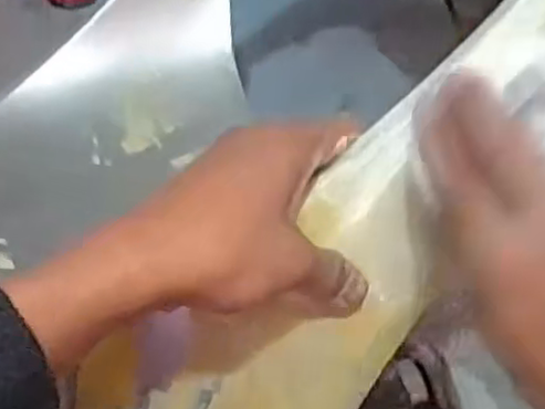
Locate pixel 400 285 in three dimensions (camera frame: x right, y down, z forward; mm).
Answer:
(61, 40, 362)

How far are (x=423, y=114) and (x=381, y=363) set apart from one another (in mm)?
124

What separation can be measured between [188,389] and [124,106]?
11.22 inches

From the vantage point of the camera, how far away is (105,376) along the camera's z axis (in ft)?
1.099

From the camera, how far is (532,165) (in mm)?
297

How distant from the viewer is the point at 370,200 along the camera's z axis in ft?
1.121

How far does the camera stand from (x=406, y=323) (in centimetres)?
37.2

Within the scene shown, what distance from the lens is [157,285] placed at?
262 millimetres

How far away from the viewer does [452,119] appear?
12.80 inches

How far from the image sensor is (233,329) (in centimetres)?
33.6

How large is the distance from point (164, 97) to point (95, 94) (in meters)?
0.053

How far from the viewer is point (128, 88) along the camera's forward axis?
0.578 metres

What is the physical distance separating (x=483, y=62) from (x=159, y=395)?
0.210 meters

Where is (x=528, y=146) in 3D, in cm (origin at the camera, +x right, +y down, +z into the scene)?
(9.7, -2.0, 30.0)

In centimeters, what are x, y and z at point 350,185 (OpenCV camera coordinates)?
(3.5, -0.7, 34.3)

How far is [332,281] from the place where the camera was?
329 millimetres
